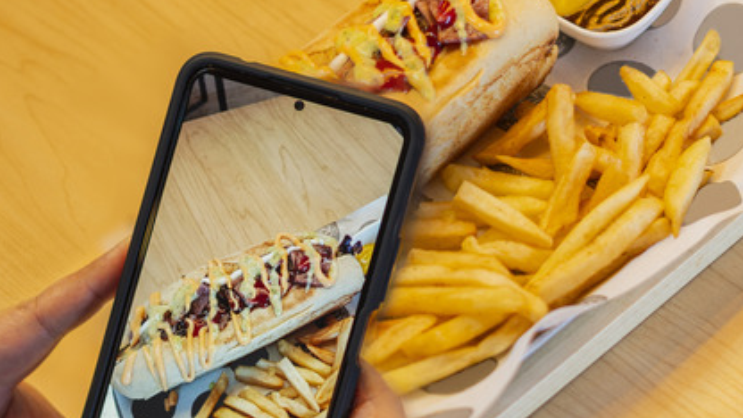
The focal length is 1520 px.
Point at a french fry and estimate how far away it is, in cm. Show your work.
Position in the image: (461, 300)
Edges: (386, 300), (543, 304)
Size in the image = sqrt((543 - 386)^2 + (304 - 300)^2) = 157 px
Physical size ≈ 5.6 cm
Depth = focal length * physical size / size in the image = 1520 * 5.6 / 157 = 54.2 cm
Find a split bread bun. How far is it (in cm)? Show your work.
Position in the image: (452, 66)
Edges: (281, 63), (556, 52)
Size in the image = sqrt((556 - 281)^2 + (63 - 52)^2) = 275 px
Physical size ≈ 11.1 cm
Depth = focal length * physical size / size in the image = 1520 * 11.1 / 275 = 61.4 cm
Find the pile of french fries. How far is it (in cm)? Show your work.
Position in the image: (549, 213)
Edges: (367, 359), (731, 63)
Size in the image = sqrt((731 - 367)^2 + (359 - 63)^2) = 469 px
Physical size ≈ 17.7 cm
Depth = focal length * physical size / size in the image = 1520 * 17.7 / 469 = 57.4 cm
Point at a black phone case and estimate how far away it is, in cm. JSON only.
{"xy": [127, 284], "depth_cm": 49.7}
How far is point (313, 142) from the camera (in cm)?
50.6
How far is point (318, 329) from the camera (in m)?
0.494
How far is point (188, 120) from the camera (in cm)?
50.9
